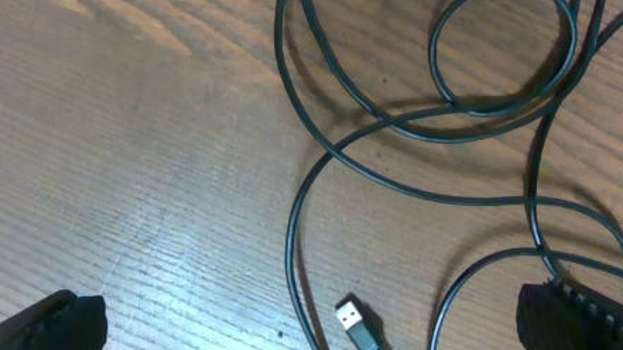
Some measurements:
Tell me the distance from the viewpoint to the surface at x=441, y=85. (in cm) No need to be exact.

It's about 26 cm away.

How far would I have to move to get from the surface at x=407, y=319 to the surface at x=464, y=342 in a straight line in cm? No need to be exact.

My estimate is 4 cm.

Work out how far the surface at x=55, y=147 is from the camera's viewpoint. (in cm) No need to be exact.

Around 26 cm.

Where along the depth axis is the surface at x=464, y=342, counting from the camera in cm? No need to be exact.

28 cm or so.

